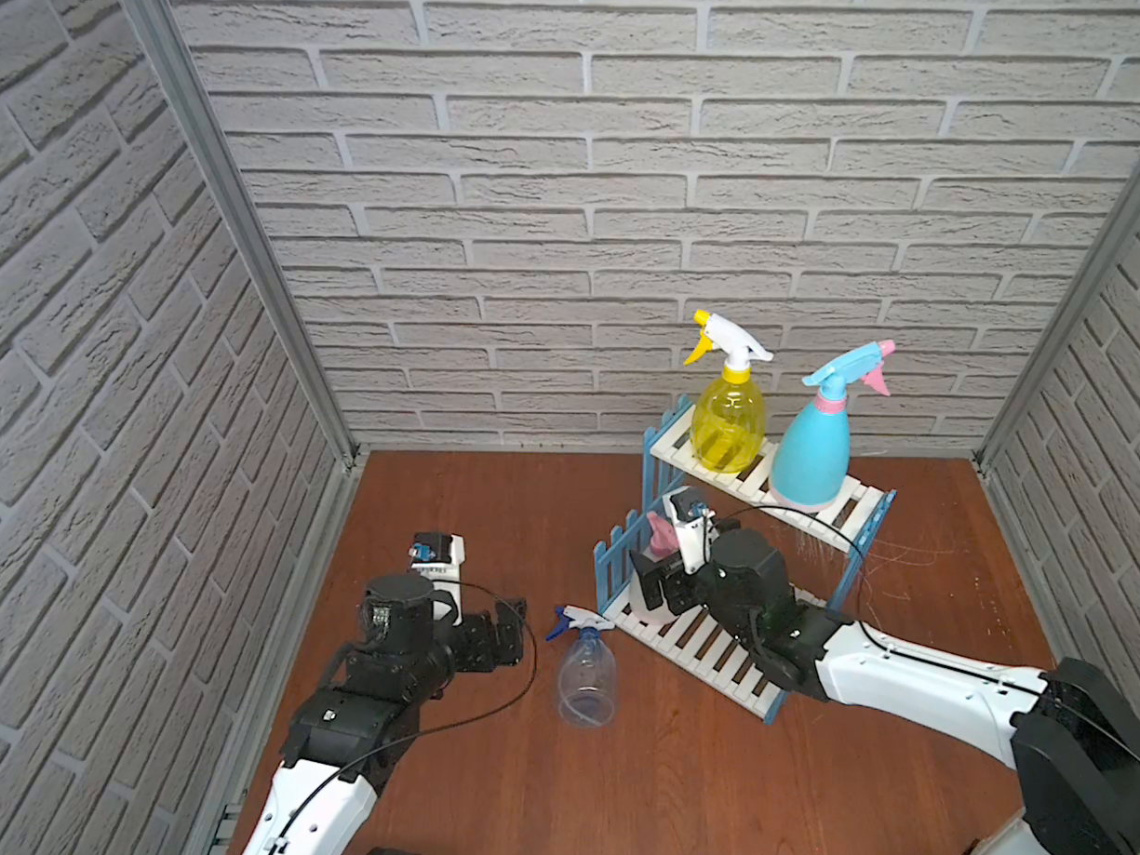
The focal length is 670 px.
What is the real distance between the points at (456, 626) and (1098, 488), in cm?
92.1
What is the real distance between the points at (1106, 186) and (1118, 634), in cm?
60.6
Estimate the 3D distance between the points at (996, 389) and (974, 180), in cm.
38.7
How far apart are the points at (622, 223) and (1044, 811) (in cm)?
82.8
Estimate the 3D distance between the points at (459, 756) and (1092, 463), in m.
0.994
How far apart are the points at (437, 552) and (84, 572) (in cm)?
35.6
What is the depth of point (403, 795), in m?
0.848
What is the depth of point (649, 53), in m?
0.780
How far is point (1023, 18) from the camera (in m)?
0.753
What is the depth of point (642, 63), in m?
0.785
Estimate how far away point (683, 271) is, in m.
0.996
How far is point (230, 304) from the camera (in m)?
0.918
